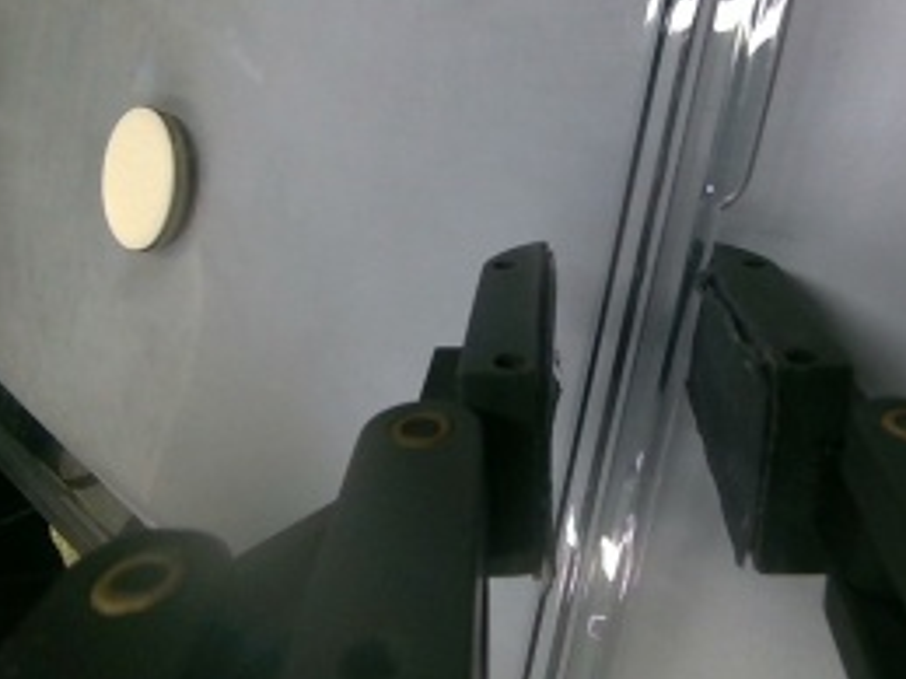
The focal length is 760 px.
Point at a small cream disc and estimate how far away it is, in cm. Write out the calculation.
Pixel: (145, 166)
Opposite edges: (145, 110), (145, 250)
Apparent size = 250 − 110 = 140 px
Actual size ≈ 3.3 cm
Depth = focal length × actual size ÷ apparent size = 760 × 3.3 ÷ 140 = 17.9 cm
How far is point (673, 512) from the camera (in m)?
0.109
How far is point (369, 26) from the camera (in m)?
0.141
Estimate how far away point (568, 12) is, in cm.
11.8
